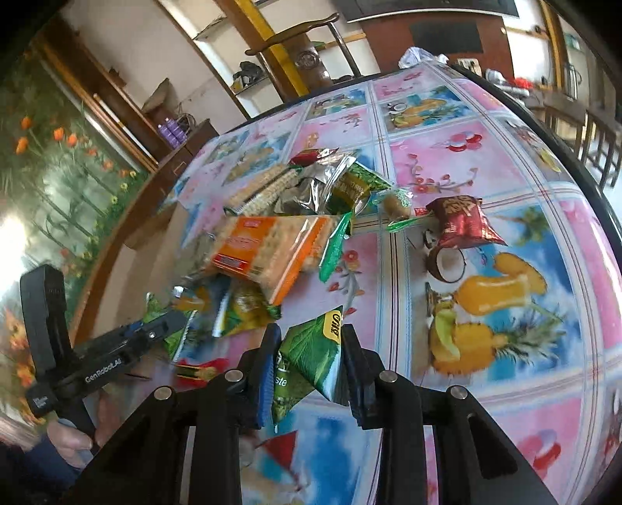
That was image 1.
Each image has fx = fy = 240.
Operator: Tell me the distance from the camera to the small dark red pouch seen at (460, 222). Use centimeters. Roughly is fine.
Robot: 13 cm
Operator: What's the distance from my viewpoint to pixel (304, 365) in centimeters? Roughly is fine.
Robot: 9 cm
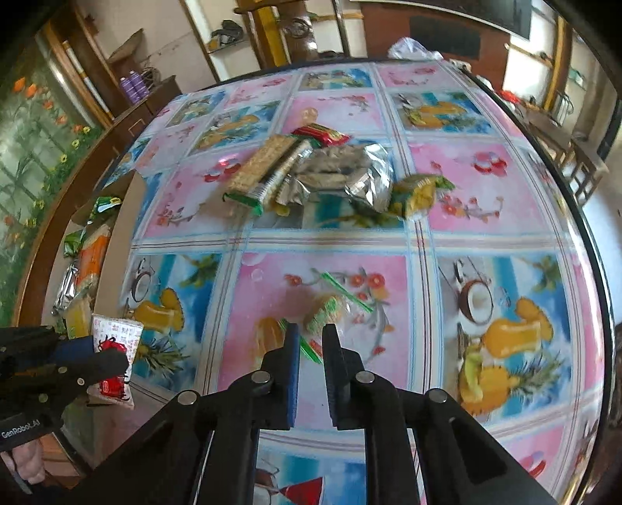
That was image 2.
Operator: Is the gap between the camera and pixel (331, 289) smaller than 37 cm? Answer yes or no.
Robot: yes
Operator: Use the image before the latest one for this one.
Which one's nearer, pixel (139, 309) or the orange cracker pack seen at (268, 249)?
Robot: the orange cracker pack seen at (268, 249)
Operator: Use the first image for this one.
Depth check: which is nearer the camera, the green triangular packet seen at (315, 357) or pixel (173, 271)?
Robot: the green triangular packet seen at (315, 357)
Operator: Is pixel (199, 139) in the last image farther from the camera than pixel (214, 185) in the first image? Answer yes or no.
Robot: no
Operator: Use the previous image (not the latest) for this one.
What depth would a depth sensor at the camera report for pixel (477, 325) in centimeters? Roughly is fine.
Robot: 12 cm
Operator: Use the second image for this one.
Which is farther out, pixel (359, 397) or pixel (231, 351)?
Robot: pixel (231, 351)
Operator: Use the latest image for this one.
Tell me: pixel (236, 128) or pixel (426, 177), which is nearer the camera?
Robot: pixel (426, 177)
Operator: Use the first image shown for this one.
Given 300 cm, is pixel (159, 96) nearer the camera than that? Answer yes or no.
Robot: yes
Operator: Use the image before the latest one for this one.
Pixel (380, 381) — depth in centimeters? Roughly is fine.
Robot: 7 cm
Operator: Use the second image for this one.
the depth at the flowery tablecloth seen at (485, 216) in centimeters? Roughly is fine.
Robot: 16 cm
